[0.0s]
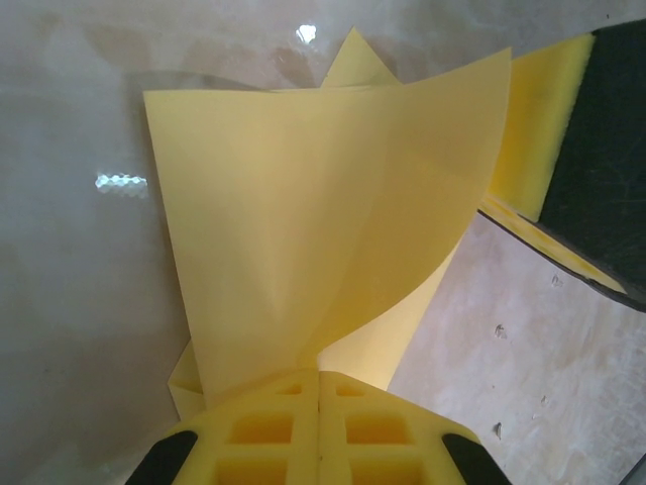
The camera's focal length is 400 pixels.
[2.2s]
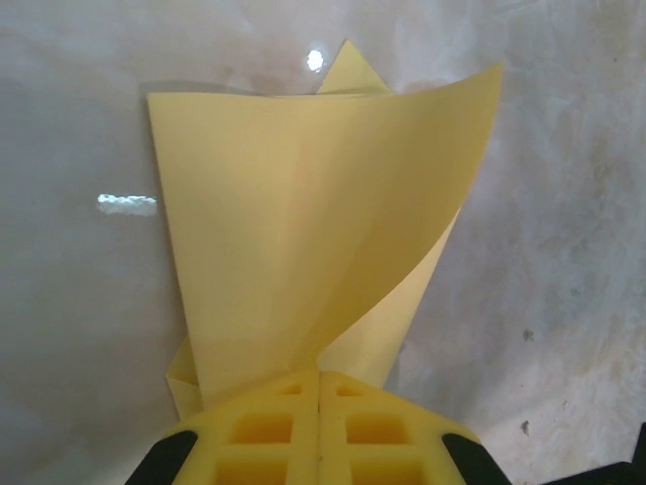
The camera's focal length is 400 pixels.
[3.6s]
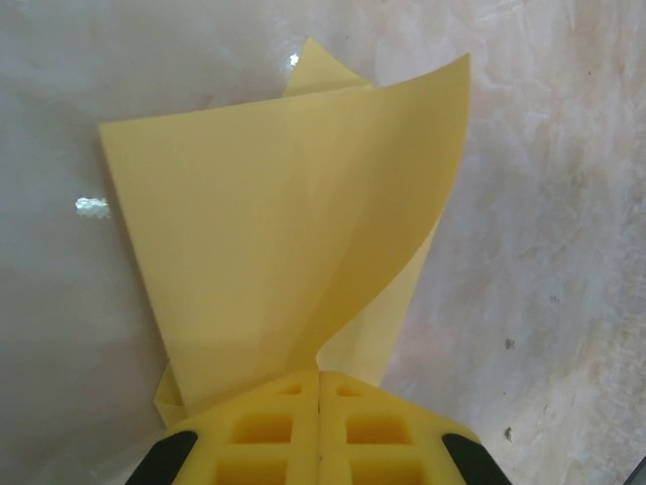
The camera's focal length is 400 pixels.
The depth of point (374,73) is 11.7 centimetres.
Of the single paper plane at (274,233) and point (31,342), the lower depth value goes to point (31,342).
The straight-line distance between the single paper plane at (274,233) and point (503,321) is 14.2 centimetres.
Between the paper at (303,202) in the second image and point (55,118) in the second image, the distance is 5.3 centimetres.
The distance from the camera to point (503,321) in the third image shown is 19.0 centimetres.
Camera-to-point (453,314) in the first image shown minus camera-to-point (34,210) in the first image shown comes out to 8.2 centimetres.
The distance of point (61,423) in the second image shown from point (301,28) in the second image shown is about 10.2 centimetres.
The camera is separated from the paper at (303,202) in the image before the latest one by 9.8 centimetres.
